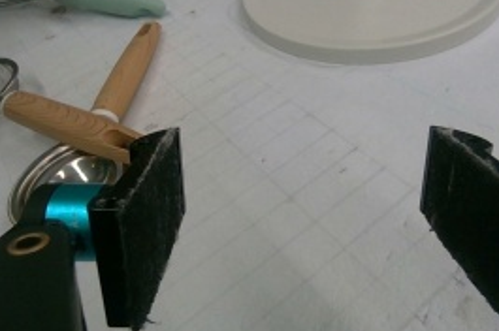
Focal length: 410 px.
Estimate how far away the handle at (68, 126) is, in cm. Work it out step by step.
True size ≈ 2.2 cm
Opposite edges: (62, 142), (76, 107)
Apparent size = √((76 − 62)² + (142 − 107)²) = 38 px
Distance = focal length × true size ÷ apparent size = 410 × 2.2 ÷ 38 = 23.7 cm
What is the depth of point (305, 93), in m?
0.264
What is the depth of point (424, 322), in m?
0.159
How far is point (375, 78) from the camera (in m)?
0.263
